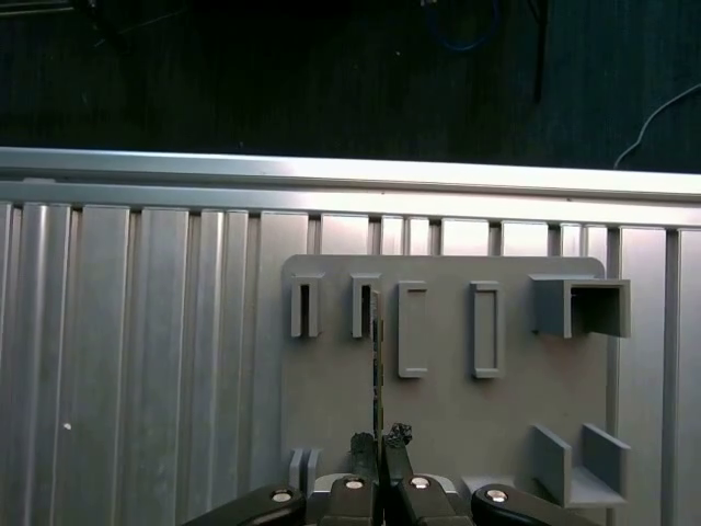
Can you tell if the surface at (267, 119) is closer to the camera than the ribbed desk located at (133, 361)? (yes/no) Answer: No.
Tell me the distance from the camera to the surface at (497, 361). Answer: 26 cm.
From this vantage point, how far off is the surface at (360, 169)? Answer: 28 cm.
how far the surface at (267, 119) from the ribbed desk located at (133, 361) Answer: 95 cm.
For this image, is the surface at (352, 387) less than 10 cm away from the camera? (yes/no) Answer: No.
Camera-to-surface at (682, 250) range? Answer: 29 cm.
